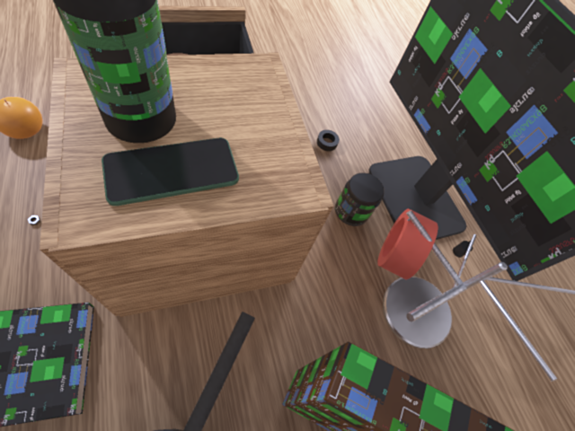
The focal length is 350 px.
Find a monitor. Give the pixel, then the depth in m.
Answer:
(491,127), 0.582 m

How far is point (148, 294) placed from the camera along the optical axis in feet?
1.720

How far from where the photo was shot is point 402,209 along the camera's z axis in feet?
2.558

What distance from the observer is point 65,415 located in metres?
0.487

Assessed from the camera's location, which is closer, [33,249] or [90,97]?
[90,97]

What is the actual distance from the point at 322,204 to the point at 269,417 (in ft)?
1.195

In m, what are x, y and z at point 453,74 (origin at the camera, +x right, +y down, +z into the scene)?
(0.304, -0.259, 0.636)

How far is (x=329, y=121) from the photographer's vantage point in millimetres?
893

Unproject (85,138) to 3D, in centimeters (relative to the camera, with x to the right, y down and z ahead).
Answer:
(-24.4, -9.3, 41.9)

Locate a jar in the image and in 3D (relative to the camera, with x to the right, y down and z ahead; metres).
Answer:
(359, 198), at (0.139, -0.032, 0.667)

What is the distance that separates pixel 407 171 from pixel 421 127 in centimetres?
12.8

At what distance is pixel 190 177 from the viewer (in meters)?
0.406

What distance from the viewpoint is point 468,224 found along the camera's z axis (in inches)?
31.54

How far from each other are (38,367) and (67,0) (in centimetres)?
49.6

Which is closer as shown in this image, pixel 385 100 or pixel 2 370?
pixel 2 370

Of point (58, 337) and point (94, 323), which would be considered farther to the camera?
point (94, 323)

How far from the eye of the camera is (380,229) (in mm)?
757

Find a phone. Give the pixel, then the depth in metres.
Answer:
(167, 171), 0.405 metres

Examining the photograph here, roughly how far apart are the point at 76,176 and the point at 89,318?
290 mm

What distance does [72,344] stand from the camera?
53.1cm
